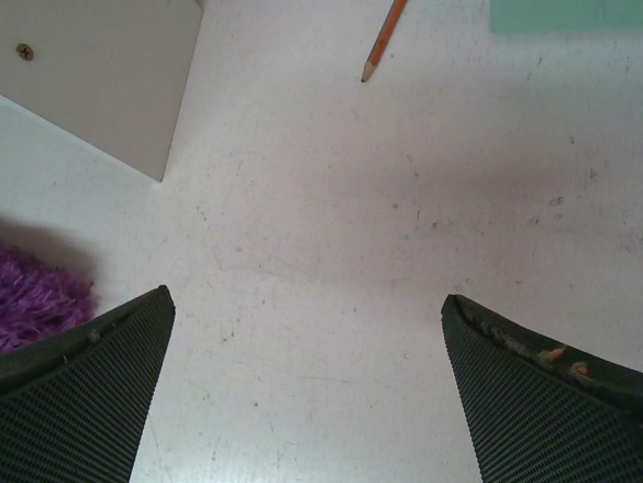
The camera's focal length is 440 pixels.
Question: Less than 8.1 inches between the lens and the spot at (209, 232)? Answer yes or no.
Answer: No.

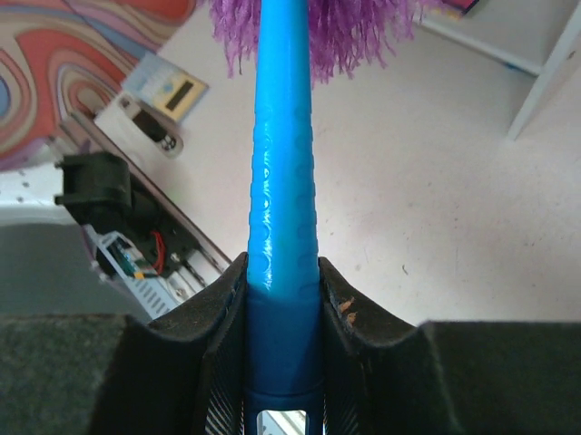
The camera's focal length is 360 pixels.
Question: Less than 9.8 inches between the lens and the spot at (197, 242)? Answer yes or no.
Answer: No.

